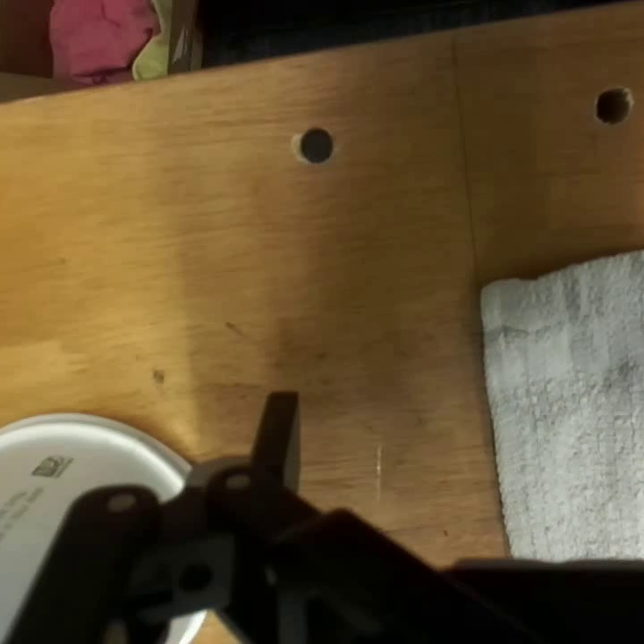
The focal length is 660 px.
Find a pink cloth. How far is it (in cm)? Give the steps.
Position in the image: (102, 29)
Edge pixels: (51, 42), (147, 42)
Size in pixels = 147 − 51 = 96 px
Real size ≈ 14.6 cm
Distance from the camera = focal length × real size / size in pixels = 660 × 14.6 / 96 = 100.4 cm
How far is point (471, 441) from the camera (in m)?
0.203
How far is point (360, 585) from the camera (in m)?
0.084
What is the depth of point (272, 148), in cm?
18.5
